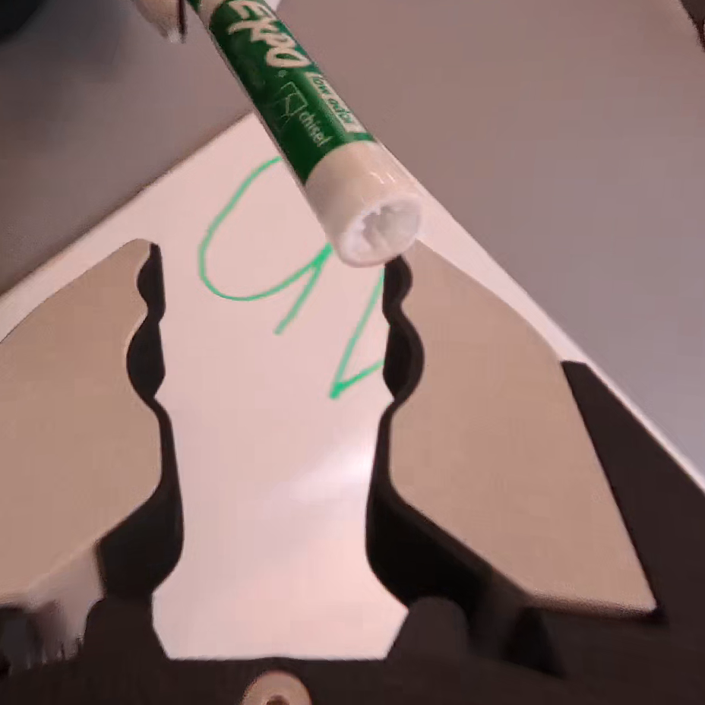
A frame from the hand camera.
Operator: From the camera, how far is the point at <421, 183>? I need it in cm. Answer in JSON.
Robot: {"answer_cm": 29.4}
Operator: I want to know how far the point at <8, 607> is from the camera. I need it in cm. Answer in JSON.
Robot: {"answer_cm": 6.1}
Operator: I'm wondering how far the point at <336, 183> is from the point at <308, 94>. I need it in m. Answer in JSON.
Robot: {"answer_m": 0.026}
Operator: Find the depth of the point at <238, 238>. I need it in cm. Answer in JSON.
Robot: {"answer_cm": 24.0}
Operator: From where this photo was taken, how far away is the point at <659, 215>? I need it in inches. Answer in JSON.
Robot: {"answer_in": 14.7}
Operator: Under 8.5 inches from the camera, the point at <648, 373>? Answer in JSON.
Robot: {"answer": false}
